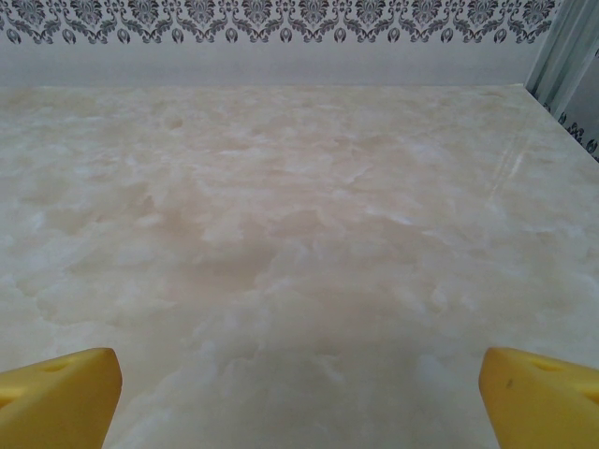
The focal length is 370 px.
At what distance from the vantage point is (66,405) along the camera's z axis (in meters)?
0.074

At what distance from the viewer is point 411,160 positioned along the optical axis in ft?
1.021

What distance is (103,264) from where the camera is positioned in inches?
9.07

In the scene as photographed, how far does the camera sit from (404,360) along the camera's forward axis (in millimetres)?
187

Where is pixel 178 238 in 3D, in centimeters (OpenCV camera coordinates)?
(-8.1, 0.7, 24.6)

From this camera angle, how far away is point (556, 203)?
0.896ft

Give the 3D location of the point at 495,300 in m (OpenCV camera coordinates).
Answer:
(0.114, 0.042, 0.213)

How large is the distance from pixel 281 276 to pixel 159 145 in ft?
0.601

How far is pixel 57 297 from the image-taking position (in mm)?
213

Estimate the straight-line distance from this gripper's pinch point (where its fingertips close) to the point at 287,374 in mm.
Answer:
96

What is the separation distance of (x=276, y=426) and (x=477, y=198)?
8.43 inches

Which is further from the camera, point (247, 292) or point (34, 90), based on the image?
point (34, 90)

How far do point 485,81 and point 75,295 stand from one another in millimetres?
475

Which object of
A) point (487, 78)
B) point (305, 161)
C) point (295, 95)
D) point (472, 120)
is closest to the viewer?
point (305, 161)

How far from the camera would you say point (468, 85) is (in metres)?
0.445

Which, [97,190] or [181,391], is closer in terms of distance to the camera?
[181,391]

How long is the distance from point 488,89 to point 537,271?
0.873 ft

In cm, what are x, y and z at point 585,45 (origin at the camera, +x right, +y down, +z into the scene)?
(30.4, -19.5, 38.8)

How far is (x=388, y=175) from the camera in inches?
11.67

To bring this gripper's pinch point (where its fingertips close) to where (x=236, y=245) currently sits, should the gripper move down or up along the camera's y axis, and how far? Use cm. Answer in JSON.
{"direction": "up", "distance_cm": 2.4}

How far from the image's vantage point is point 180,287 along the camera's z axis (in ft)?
0.717

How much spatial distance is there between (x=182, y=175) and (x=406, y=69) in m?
0.298

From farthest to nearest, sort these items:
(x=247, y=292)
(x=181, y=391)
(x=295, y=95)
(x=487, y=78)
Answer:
(x=487, y=78) → (x=295, y=95) → (x=247, y=292) → (x=181, y=391)

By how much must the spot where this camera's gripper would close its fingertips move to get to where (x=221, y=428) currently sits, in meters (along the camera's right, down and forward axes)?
(-0.036, 0.055, 0.071)

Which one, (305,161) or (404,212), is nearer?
(404,212)

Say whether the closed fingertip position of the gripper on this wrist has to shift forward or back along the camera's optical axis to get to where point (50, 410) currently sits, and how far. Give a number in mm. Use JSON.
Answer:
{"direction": "back", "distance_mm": 24}

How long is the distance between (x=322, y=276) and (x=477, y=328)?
0.091 meters
